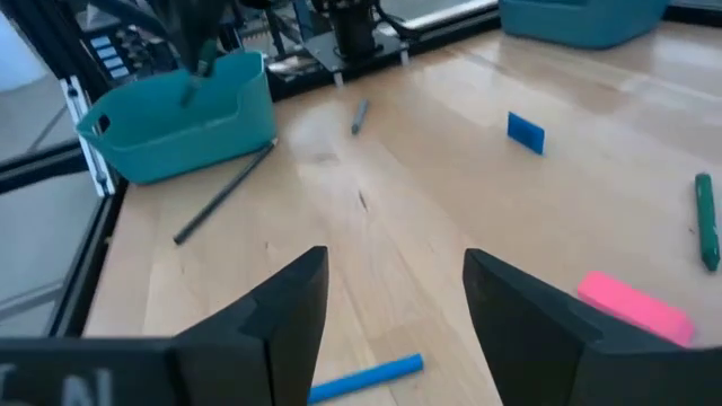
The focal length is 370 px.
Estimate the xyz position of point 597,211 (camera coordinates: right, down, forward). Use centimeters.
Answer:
(16.8, 0.7, 25.6)

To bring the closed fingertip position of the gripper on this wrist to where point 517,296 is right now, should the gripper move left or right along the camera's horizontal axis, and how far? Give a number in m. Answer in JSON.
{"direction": "right", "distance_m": 0.021}

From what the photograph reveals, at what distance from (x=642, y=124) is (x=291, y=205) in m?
0.321

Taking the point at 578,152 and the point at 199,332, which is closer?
the point at 199,332

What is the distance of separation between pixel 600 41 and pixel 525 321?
0.507 metres

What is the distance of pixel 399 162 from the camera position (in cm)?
35.0

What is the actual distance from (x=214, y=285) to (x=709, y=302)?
0.305 meters

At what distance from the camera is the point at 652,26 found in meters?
0.460

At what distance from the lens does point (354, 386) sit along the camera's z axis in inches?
7.55

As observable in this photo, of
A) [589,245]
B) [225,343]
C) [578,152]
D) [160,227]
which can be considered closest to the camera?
[225,343]

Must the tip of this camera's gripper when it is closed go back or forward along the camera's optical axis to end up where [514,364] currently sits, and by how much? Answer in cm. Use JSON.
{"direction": "back", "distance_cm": 3.4}

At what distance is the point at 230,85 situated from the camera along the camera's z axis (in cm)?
48.5

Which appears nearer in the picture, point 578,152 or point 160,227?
point 578,152

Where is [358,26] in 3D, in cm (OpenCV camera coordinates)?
(-0.2, -24.9, 51.8)

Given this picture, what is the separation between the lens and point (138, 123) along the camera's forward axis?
0.467 metres

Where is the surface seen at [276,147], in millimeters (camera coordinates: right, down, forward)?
(-95, -63, 424)

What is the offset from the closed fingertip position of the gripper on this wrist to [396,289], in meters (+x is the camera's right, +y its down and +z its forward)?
(0.014, 0.039, 0.130)

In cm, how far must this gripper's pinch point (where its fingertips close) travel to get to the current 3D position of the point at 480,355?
12.0

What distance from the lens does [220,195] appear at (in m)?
0.362

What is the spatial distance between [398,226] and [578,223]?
125mm

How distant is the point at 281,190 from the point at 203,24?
0.509ft

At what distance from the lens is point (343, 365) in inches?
8.11

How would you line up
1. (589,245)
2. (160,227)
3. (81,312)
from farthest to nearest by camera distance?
(160,227) → (81,312) → (589,245)

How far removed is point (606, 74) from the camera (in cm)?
40.4

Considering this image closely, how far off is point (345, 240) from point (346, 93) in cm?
28.7

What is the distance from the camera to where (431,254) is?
256mm
